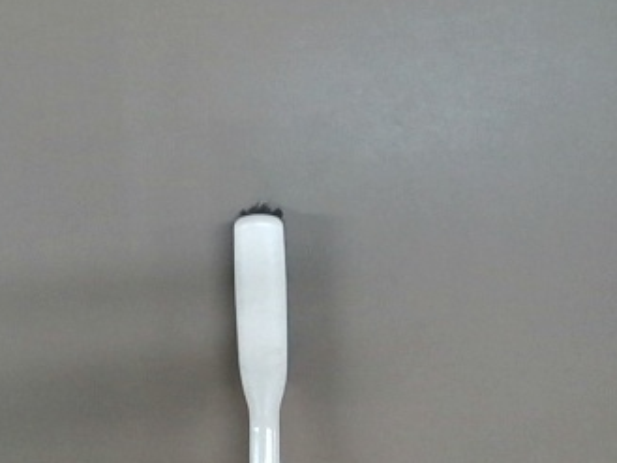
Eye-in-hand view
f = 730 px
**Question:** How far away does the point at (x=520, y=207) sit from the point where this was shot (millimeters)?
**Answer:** 596 millimeters

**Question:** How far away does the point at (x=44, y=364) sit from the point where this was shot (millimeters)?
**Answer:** 608 millimeters

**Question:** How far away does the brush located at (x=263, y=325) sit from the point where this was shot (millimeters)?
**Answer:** 555 millimeters

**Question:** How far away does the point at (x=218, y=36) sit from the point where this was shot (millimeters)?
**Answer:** 584 millimeters

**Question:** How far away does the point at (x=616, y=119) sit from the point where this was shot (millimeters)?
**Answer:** 590 millimeters

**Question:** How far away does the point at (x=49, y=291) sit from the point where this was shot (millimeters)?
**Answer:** 603 millimeters

